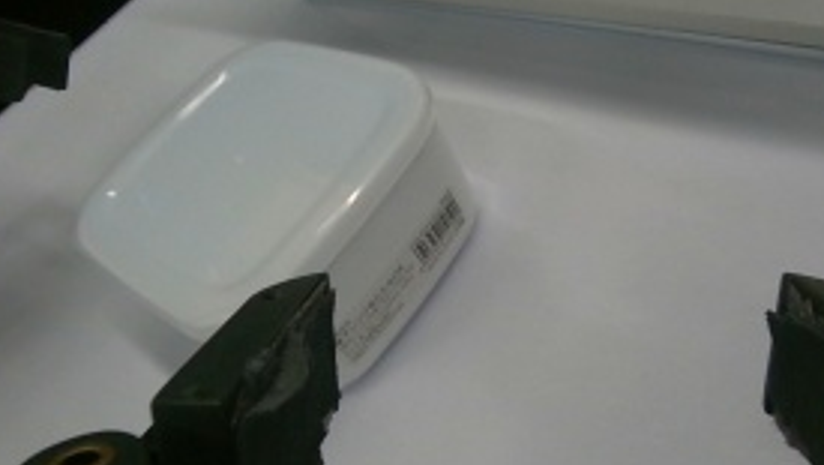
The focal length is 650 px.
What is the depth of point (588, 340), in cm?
21.5
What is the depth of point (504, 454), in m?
0.203
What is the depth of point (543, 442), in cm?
20.1
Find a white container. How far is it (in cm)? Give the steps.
Location: (292, 181)
Opposite edges: (189, 332), (404, 69)
Apparent size = sqrt((404 - 189)^2 + (332 - 69)^2) = 340 px
True size ≈ 10.7 cm
Depth = focal length * true size / apparent size = 650 * 10.7 / 340 = 20.5 cm
